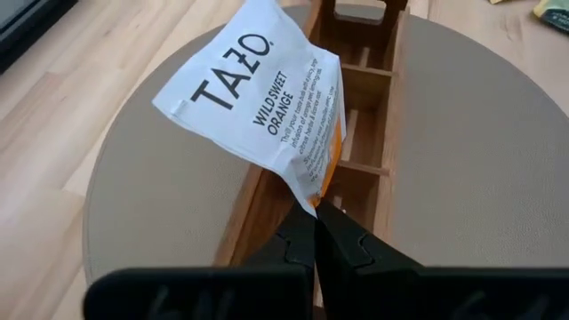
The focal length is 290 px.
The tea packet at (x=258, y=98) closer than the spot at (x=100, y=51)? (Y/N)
Y

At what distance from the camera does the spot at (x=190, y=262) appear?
18.3 cm

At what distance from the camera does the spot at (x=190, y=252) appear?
18.7 cm

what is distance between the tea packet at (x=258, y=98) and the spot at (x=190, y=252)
14.1 cm

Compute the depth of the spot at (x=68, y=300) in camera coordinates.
17.6 cm

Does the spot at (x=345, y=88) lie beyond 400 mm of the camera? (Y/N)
N

